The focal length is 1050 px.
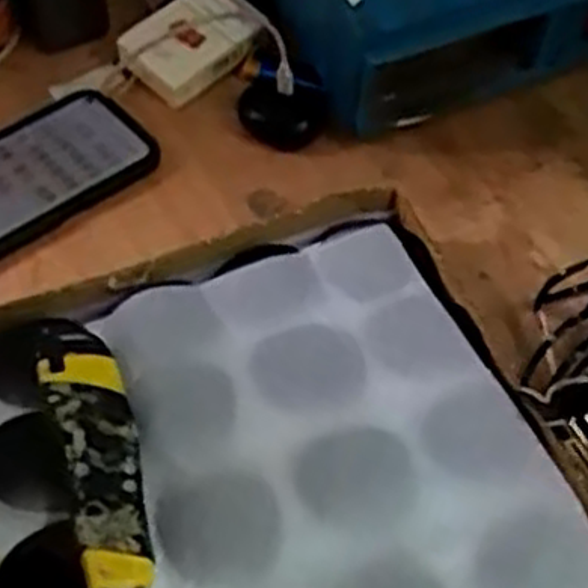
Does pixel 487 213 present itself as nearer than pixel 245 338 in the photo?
No

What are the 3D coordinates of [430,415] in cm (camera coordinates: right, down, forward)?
(6.9, 6.2, 52.9)

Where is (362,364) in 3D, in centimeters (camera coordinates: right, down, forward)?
(3.6, 3.7, 55.1)

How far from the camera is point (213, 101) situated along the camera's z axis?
2.342 feet

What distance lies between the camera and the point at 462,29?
0.650 m

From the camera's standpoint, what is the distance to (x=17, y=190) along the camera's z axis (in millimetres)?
670

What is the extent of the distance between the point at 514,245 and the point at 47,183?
29.1 centimetres

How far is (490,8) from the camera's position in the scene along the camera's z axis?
66.1 cm

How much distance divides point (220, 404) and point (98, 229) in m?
0.174

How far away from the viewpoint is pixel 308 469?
514 mm

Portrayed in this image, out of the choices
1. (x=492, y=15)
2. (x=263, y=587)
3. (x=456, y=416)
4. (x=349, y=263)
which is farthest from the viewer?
(x=492, y=15)

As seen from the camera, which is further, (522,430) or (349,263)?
(349,263)

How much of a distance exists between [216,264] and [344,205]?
0.269ft

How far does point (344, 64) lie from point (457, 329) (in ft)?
0.676

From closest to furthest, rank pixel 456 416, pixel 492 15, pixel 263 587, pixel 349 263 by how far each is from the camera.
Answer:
1. pixel 263 587
2. pixel 456 416
3. pixel 349 263
4. pixel 492 15

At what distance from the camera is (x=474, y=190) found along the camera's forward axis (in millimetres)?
691

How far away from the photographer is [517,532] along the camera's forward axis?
48.8 centimetres

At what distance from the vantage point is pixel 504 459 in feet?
1.679

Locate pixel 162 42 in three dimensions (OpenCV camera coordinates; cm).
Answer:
(-8.6, -16.5, 72.1)

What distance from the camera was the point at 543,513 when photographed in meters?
0.493

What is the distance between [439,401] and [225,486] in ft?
0.384

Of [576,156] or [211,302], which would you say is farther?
[576,156]

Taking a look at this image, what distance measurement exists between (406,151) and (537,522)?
0.971ft
